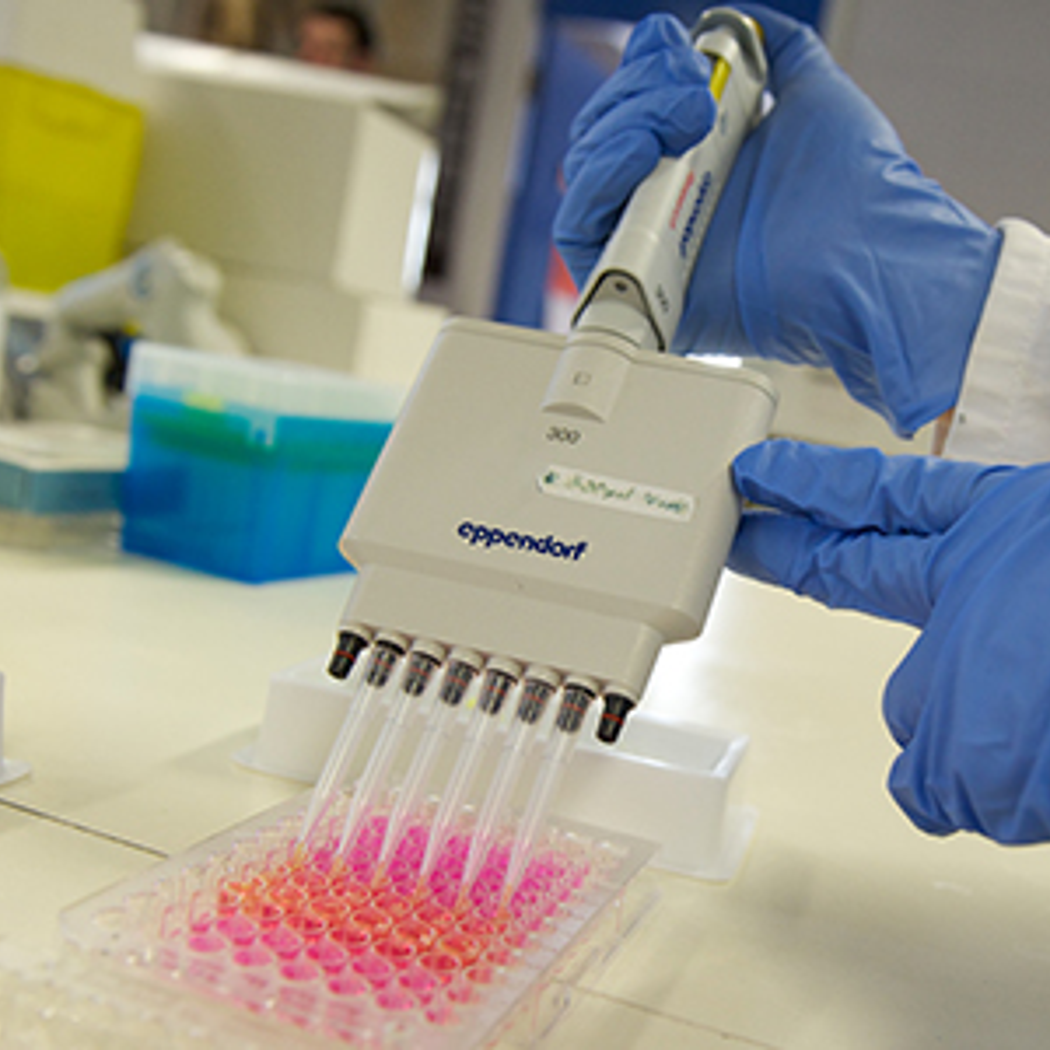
Along the optical axis, the spot at pixel (71, 120) is offset behind the white container at (589, 789) by 20.1 inches.
Of the spot at pixel (943, 491) and the blue tip box at (246, 460), the more distant from the viewpoint is the blue tip box at (246, 460).
The camera sees the spot at pixel (505, 663) at a depth of 13.7 inches.
Seen from the camera, the spot at pixel (54, 190) lies at a depth of 36.6 inches.
